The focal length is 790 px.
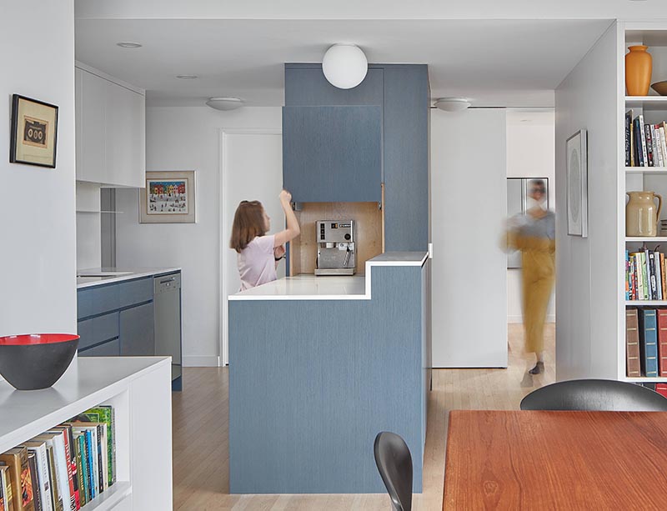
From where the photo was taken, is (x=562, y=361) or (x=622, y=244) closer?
(x=622, y=244)

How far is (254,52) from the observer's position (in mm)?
4910

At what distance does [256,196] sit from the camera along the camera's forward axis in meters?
7.37

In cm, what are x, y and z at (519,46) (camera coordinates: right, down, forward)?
(111, -124, 472)

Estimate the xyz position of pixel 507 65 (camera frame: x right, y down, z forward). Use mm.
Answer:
(1161, -1270, 5301)

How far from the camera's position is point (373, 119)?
16.3 ft

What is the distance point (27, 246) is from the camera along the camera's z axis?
2.83 metres

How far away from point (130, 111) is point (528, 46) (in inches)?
120

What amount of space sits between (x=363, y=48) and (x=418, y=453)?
96.1 inches

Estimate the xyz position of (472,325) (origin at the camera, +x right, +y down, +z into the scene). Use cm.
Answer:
(125, 63, 716)

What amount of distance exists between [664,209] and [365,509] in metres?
2.34

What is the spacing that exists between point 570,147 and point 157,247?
3.89m

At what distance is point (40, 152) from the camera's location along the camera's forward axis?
2.91 meters

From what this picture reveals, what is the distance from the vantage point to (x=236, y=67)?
5.36 metres

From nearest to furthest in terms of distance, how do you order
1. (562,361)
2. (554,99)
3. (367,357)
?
1. (367,357)
2. (562,361)
3. (554,99)

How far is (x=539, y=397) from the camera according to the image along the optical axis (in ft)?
8.14

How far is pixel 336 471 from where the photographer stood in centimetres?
381

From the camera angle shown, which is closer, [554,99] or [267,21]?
[267,21]

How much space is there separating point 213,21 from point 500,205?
370cm

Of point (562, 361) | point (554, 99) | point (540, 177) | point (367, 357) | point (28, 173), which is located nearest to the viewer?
point (28, 173)

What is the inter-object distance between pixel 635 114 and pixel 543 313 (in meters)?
2.96

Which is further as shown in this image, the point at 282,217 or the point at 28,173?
the point at 282,217

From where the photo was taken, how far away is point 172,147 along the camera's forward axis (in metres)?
7.30
